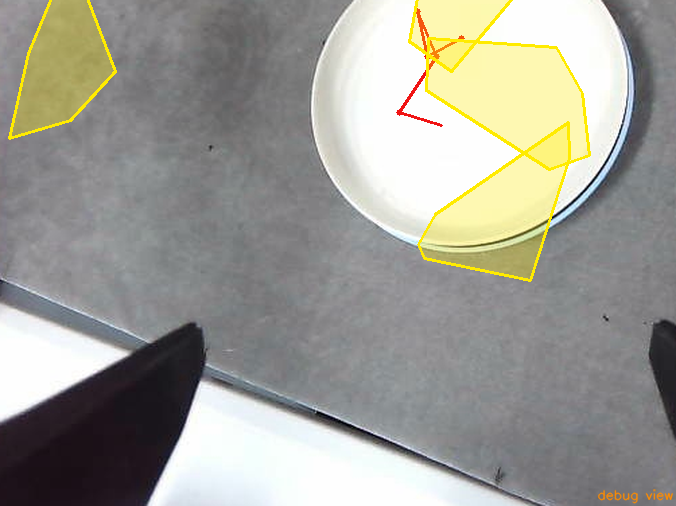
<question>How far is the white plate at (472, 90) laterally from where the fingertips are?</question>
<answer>0.030 m to the right</answer>
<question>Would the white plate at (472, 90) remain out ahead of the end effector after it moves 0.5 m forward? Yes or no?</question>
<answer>no</answer>
